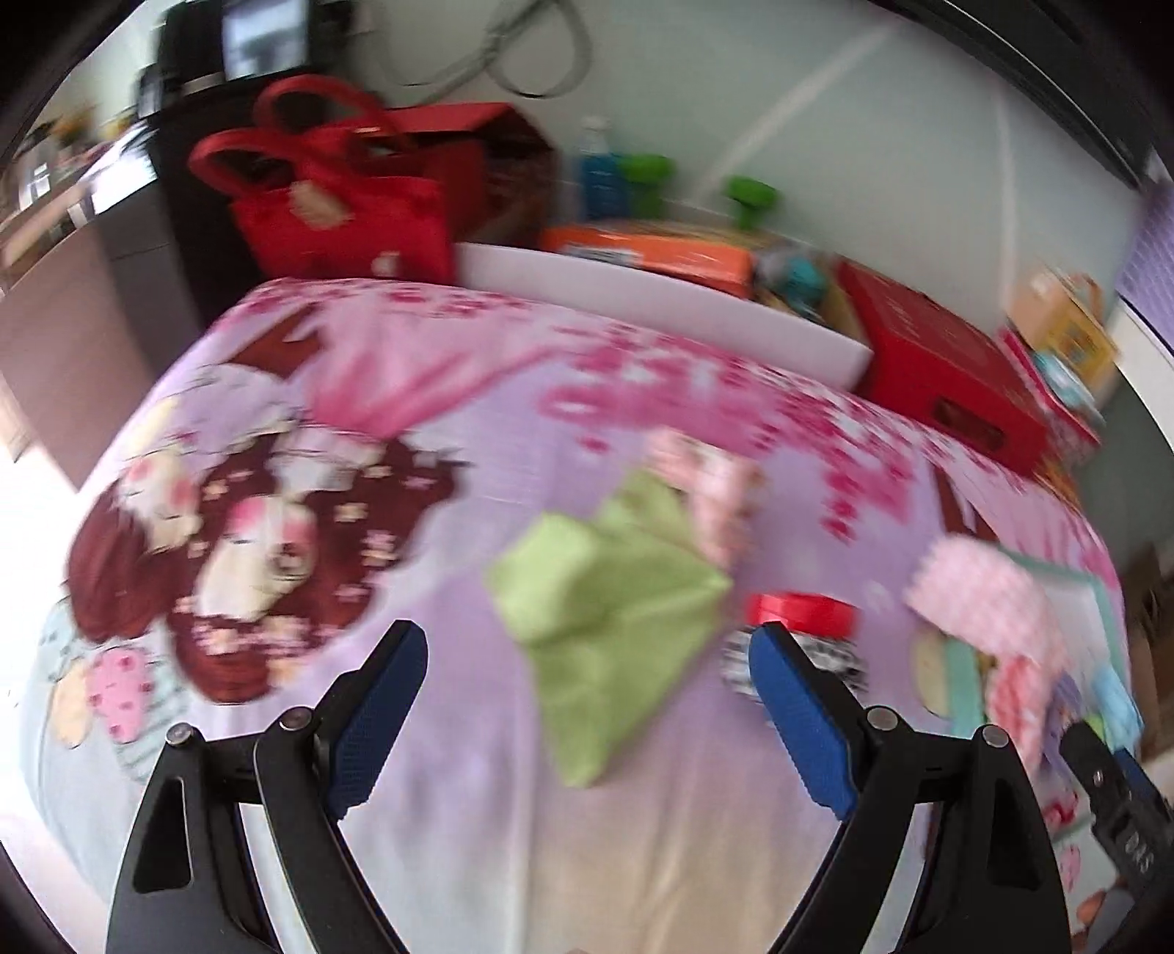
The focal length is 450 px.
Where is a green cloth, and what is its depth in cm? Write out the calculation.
Location: (609, 604)
Endpoints: (531, 665), (725, 574)
Apparent span = √((725 − 531)² + (665 − 574)²) = 214 px
Physical span ≈ 10.1 cm
Depth = focal length × physical span / apparent span = 450 × 10.1 / 214 = 21.2 cm
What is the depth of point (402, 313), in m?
0.35
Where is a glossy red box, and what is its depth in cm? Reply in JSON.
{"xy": [935, 369], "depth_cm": 38.0}
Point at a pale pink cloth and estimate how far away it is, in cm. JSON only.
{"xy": [968, 588], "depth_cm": 20.1}
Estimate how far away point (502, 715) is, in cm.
18.0
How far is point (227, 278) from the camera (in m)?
0.39
